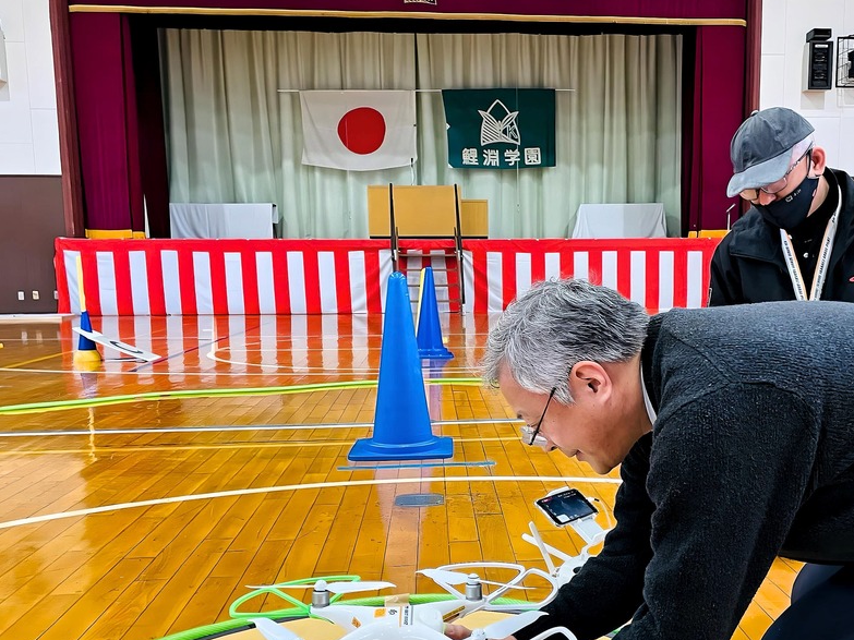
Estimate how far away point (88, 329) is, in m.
7.926
